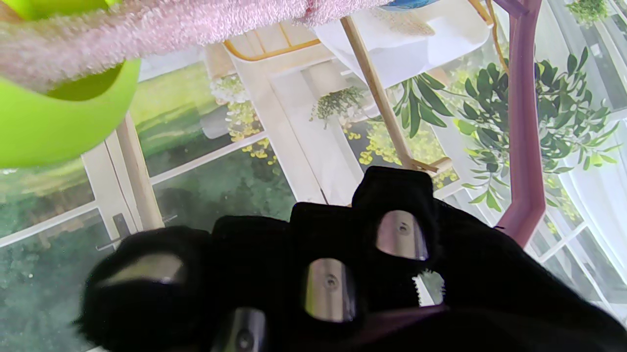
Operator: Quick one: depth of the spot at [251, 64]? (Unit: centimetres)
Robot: 49.4 cm
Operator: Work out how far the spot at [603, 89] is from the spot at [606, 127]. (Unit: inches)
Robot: 3.1 in
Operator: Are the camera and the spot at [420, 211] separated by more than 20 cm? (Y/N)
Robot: N
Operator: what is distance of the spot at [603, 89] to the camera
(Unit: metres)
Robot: 0.535 m
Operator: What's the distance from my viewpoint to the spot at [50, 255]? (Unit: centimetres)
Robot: 41.2 cm
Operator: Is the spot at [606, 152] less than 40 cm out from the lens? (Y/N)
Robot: N
